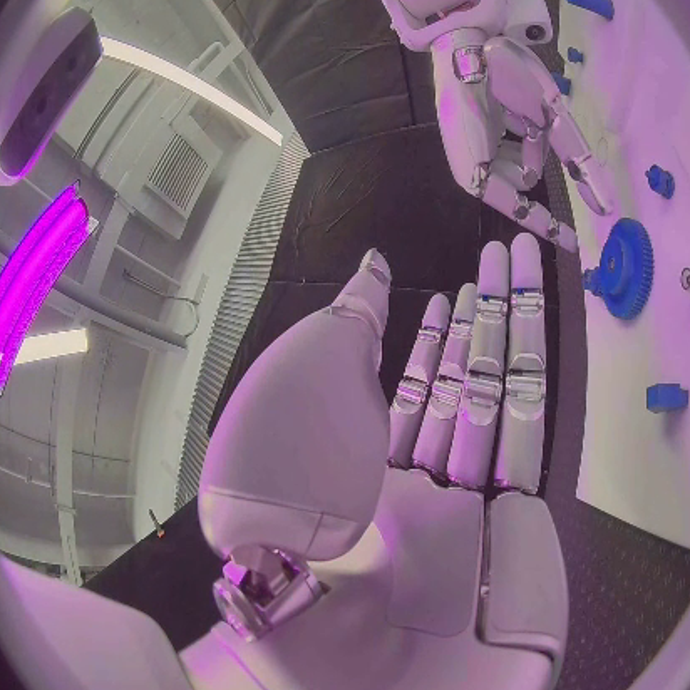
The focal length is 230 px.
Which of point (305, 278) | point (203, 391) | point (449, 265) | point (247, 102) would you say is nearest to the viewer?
point (449, 265)

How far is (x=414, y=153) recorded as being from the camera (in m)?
0.81

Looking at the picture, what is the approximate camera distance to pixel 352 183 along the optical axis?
947 millimetres

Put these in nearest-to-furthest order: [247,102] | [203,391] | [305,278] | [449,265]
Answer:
1. [449,265]
2. [305,278]
3. [203,391]
4. [247,102]

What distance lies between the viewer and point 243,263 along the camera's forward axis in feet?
4.34

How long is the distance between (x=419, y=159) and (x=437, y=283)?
1.582 feet

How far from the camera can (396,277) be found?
756mm

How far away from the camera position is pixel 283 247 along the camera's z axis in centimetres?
109.3

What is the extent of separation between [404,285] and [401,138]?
63.5cm

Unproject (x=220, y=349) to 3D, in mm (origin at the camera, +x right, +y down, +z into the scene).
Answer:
(-769, 24, 1282)

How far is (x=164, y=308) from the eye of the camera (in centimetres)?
182.9

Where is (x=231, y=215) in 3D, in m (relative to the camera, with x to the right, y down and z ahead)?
(-0.908, -0.811, 1.561)

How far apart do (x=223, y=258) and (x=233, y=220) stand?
27.0cm

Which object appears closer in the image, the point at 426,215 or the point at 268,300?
the point at 426,215

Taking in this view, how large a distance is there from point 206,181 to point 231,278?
113.0 cm

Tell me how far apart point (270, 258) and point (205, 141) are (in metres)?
1.42

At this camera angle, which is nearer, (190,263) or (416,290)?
(416,290)

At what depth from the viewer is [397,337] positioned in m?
0.71

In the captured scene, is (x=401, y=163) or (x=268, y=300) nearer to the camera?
(x=401, y=163)

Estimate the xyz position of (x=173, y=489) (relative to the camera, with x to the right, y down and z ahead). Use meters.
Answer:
(-1.225, 0.818, 1.229)

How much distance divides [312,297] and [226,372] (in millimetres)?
668

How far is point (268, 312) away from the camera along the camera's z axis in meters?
1.04

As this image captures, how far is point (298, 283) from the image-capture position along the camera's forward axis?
3.211 feet
